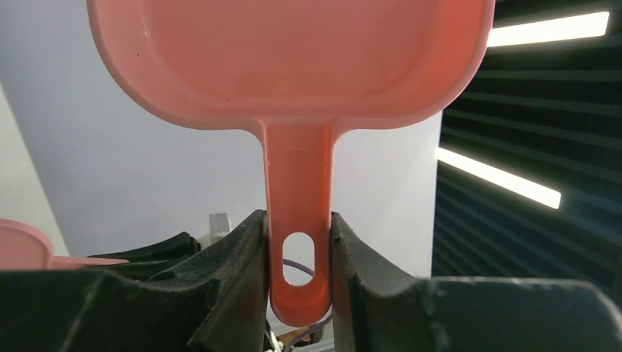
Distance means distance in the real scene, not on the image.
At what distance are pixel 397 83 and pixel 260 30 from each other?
0.058 metres

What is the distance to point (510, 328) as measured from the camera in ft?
0.098

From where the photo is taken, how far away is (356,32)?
0.124m

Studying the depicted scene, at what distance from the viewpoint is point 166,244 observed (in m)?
0.418

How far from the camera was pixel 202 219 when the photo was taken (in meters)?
0.730

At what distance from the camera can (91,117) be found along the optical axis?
2.011ft

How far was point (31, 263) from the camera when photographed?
0.339 metres

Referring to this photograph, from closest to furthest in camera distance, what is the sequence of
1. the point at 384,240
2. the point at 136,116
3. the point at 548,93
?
the point at 136,116 < the point at 384,240 < the point at 548,93

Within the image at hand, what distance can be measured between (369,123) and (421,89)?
2.6 centimetres

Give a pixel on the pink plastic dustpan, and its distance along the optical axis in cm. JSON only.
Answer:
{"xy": [293, 66], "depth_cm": 12.5}

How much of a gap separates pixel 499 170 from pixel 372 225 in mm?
1163

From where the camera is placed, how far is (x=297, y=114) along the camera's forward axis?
0.122 m

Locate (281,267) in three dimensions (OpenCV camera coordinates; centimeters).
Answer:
(-1.1, 3.5, 12.7)

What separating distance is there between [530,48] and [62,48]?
174.0 cm

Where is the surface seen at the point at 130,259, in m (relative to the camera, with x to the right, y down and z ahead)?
(-0.223, 0.099, 0.393)

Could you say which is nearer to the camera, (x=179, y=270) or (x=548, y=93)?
(x=179, y=270)

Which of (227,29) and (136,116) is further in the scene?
(136,116)

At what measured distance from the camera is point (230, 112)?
122mm
